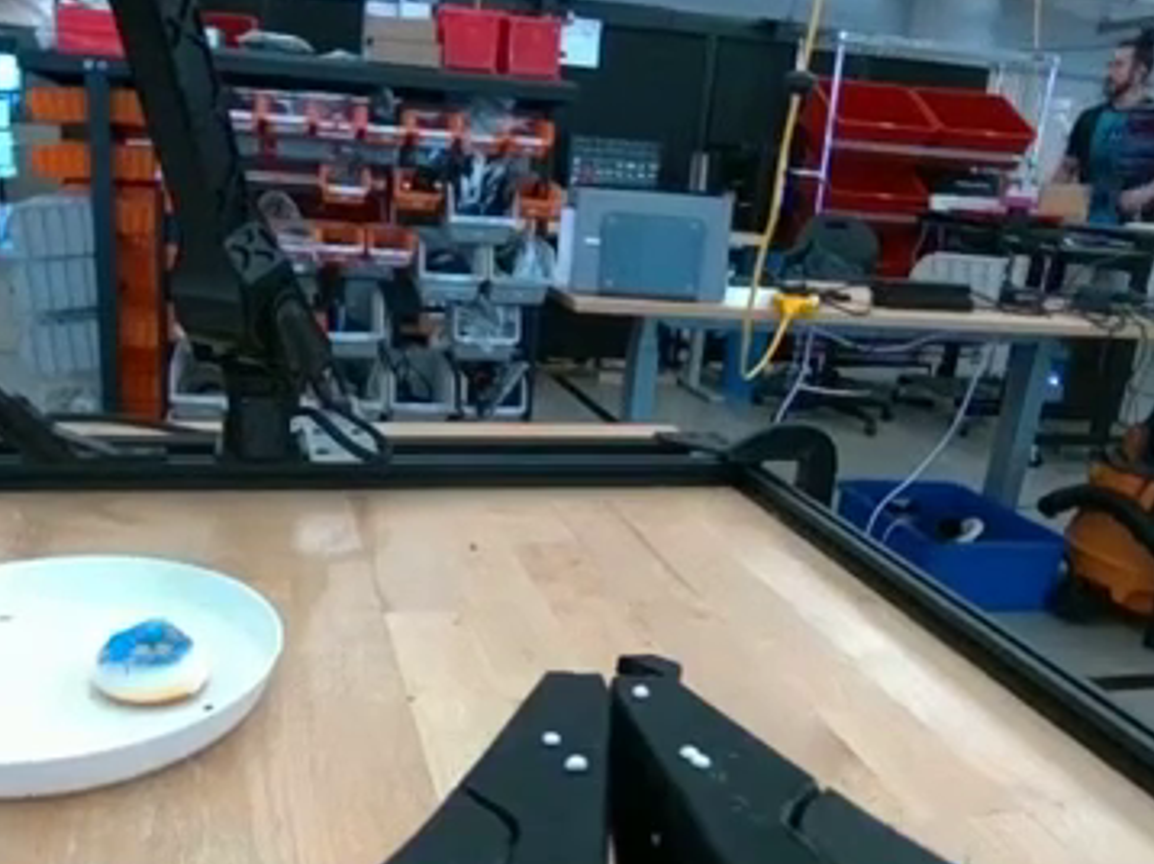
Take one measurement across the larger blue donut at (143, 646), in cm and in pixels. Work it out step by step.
Actual span ≈ 3.7 cm
Edge pixels: (107, 644), (191, 644)
Span in pixels = 191 - 107 = 84 px
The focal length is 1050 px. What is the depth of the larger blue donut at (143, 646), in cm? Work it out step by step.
Distance = focal length · actual span / span in pixels = 1050 · 3.7 / 84 = 46.2 cm
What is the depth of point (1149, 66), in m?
4.32
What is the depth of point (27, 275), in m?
2.74
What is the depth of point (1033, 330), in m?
2.44
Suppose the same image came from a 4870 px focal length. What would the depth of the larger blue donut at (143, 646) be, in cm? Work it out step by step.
Distance = focal length · actual span / span in pixels = 4870 · 3.7 / 84 = 214.5 cm
